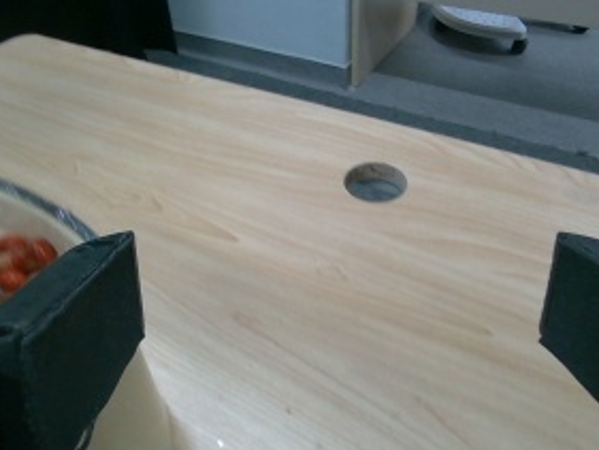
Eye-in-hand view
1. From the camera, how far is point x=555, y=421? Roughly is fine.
roughly 233 millimeters
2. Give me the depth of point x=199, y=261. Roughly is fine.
roughly 321 millimeters
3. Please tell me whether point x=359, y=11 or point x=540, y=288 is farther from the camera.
point x=359, y=11
